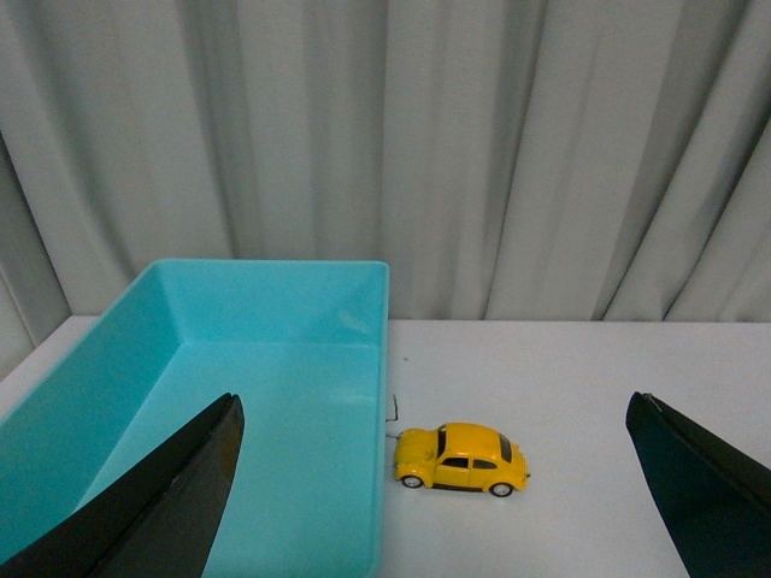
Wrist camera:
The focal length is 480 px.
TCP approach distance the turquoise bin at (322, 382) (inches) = 11.6
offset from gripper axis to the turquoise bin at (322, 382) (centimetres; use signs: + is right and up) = -7.1, -24.4
